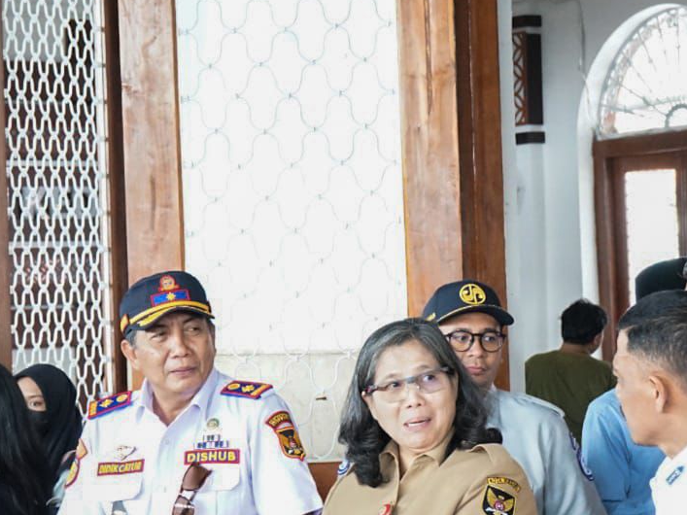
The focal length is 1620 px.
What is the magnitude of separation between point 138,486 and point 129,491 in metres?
0.02

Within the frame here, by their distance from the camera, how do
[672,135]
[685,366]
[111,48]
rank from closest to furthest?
[685,366]
[111,48]
[672,135]

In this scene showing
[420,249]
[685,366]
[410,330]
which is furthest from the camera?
[420,249]

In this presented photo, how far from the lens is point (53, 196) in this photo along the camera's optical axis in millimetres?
5562

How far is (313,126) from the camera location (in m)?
4.54

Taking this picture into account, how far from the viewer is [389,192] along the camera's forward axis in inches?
174

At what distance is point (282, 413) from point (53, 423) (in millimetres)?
1066

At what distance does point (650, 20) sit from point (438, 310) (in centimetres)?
630

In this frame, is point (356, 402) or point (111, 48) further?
point (111, 48)

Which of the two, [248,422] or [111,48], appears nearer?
[248,422]

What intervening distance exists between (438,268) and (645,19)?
5410mm

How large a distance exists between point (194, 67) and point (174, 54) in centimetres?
18

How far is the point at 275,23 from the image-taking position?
461 cm

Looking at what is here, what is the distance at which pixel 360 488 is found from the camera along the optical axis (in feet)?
9.31

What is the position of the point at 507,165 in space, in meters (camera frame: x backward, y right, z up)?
(-4.53, 0.45, 0.25)

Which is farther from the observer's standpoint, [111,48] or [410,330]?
[111,48]

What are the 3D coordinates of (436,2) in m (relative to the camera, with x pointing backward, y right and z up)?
(-4.27, 0.24, 0.66)

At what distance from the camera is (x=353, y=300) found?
14.7 feet

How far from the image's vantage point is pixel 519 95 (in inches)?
376

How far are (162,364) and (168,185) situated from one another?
1310 mm

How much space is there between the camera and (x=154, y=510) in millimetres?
3153

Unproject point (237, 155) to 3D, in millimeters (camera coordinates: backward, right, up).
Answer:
(-4607, -301, 288)

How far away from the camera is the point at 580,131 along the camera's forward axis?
950cm
